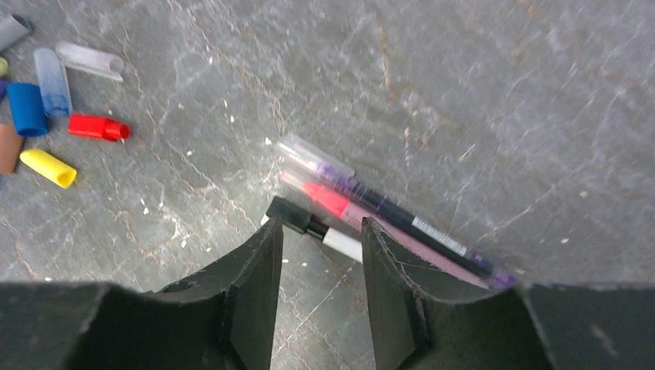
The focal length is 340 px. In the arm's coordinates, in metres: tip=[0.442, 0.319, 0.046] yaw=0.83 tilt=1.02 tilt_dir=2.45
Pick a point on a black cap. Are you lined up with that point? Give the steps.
Black cap: pixel (296, 217)
Where the gripper would land, going straight down: (327, 224)
Offset right in the image ≈ -0.016 m
Offset up in the image ≈ 0.003 m
Image right, in the arm's axes = (cos(yaw), sin(yaw)) = (cos(0.83), sin(0.83)) = (0.675, 0.738)
Image up, in the arm's axes = (-sin(yaw), cos(yaw)) = (-0.738, 0.675)
Move = offset right × image right + offset up × image up = -0.016 × (0.675, 0.738) + 0.003 × (-0.738, 0.675) = (-0.013, -0.010) m
New position = tip + move = (0.442, 0.319) + (-0.013, -0.010) = (0.429, 0.309) m
Length of the move = √((-0.013)² + (-0.010)²) = 0.016 m
Lined up (within 0.02 m)? 0.016 < 0.02, so yes
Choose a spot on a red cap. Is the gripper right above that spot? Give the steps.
Red cap: pixel (89, 126)
Where the gripper would land, going straight down: (327, 224)
Offset right in the image ≈ -0.140 m
Offset up in the image ≈ 0.057 m
Image right, in the arm's axes = (cos(yaw), sin(yaw)) = (cos(0.83), sin(0.83)) = (0.675, 0.738)
Image up, in the arm's axes = (-sin(yaw), cos(yaw)) = (-0.738, 0.675)
Move = offset right × image right + offset up × image up = -0.140 × (0.675, 0.738) + 0.057 × (-0.738, 0.675) = (-0.137, -0.065) m
New position = tip + move = (0.442, 0.319) + (-0.137, -0.065) = (0.305, 0.254) m
Length of the move = √((-0.137)² + (-0.065)²) = 0.152 m
Lined up (within 0.02 m)? 0.152 ≥ 0.02, so no
